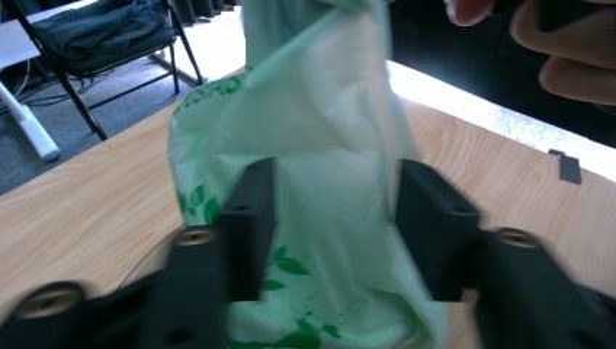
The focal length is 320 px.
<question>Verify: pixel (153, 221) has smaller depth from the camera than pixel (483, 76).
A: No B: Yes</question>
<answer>B</answer>
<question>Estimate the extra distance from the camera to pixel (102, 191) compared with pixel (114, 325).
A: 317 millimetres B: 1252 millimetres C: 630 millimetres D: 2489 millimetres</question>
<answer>A</answer>
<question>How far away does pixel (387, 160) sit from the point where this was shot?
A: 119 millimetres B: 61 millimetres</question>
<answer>A</answer>
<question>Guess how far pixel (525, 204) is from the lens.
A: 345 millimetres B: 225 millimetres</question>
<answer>A</answer>
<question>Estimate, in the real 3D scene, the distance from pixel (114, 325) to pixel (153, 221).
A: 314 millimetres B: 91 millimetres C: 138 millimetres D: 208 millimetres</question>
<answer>A</answer>
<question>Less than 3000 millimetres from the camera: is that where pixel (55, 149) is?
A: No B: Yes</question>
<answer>B</answer>
